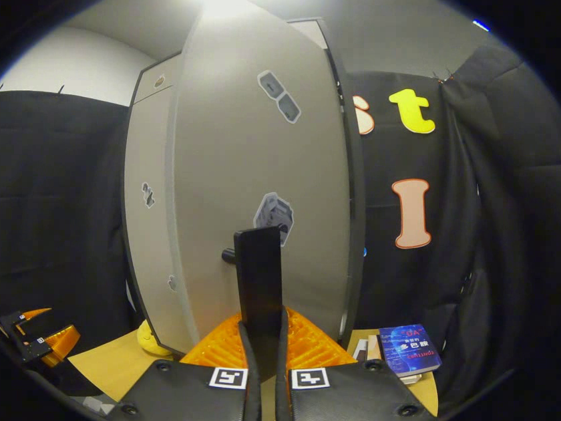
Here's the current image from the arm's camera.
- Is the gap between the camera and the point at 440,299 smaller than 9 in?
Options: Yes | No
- No
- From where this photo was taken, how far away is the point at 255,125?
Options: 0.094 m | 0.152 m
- 0.152 m
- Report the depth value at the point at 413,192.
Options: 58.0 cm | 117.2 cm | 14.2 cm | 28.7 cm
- 58.0 cm
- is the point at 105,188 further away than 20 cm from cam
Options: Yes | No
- Yes
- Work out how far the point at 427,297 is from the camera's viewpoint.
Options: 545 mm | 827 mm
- 545 mm
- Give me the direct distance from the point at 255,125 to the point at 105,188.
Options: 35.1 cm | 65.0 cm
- 65.0 cm
